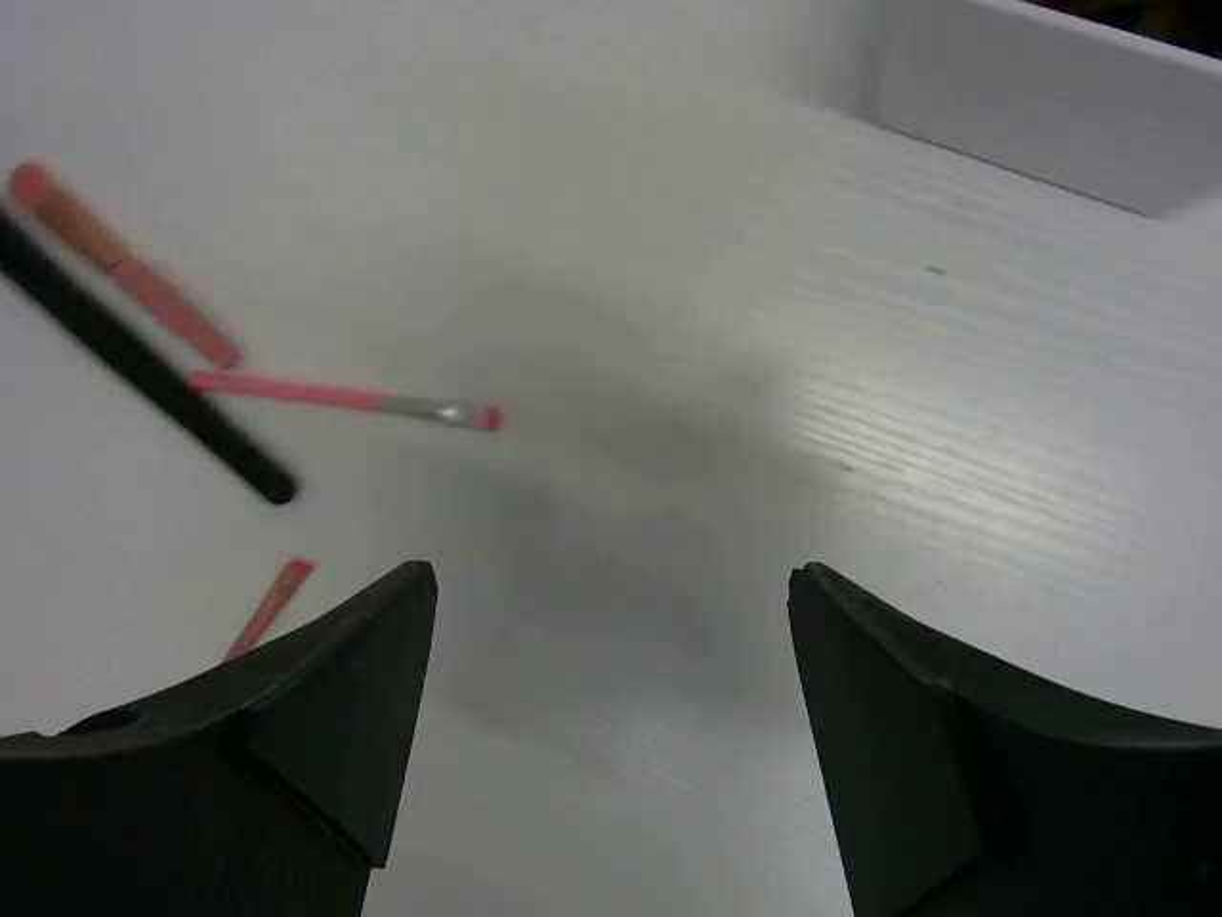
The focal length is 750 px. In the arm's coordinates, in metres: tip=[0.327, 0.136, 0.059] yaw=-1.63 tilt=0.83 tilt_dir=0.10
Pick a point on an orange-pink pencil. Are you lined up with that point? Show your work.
Orange-pink pencil: at (35, 190)
Going straight down, the gripper lands at: (656, 530)
Error right in the image: about -0.205 m
Error up in the image: about 0.110 m
Image right, in the arm's axes = (cos(yaw), sin(yaw)) = (cos(-1.63), sin(-1.63)) = (-0.059, -0.998)
Image up, in the arm's axes = (-sin(yaw), cos(yaw)) = (0.998, -0.059)
Move = error right * image right + error up * image up = -0.205 * (-0.059, -0.998) + 0.110 * (0.998, -0.059) = (0.122, 0.198) m
Goal = tip + move = (0.327, 0.136) + (0.122, 0.198) = (0.449, 0.334) m
Distance to move = sqrt(0.122^2 + 0.198^2) = 0.233 m
Lined up (within 0.02 m)? 0.233 >= 0.02, so no
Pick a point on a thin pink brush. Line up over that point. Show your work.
Thin pink brush: at (468, 415)
Going straight down, the gripper lands at: (656, 530)
Error right in the image: about -0.057 m
Error up in the image: about 0.035 m
Image right, in the arm's axes = (cos(yaw), sin(yaw)) = (cos(-1.63), sin(-1.63)) = (-0.059, -0.998)
Image up, in the arm's axes = (-sin(yaw), cos(yaw)) = (0.998, -0.059)
Move = error right * image right + error up * image up = -0.057 * (-0.059, -0.998) + 0.035 * (0.998, -0.059) = (0.038, 0.055) m
Goal = tip + move = (0.327, 0.136) + (0.038, 0.055) = (0.365, 0.191) m
Distance to move = sqrt(0.038^2 + 0.055^2) = 0.067 m
Lined up before moving (within 0.02 m)? 0.067 >= 0.02, so no
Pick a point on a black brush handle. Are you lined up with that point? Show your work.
Black brush handle: at (86, 319)
Going straight down, the gripper lands at: (656, 530)
Error right in the image: about -0.182 m
Error up in the image: about 0.066 m
Image right, in the arm's axes = (cos(yaw), sin(yaw)) = (cos(-1.63), sin(-1.63)) = (-0.059, -0.998)
Image up, in the arm's axes = (-sin(yaw), cos(yaw)) = (0.998, -0.059)
Move = error right * image right + error up * image up = -0.182 * (-0.059, -0.998) + 0.066 * (0.998, -0.059) = (0.077, 0.178) m
Goal = tip + move = (0.327, 0.136) + (0.077, 0.178) = (0.404, 0.314) m
Distance to move = sqrt(0.077^2 + 0.178^2) = 0.194 m
Lined up (within 0.02 m)? 0.194 >= 0.02, so no
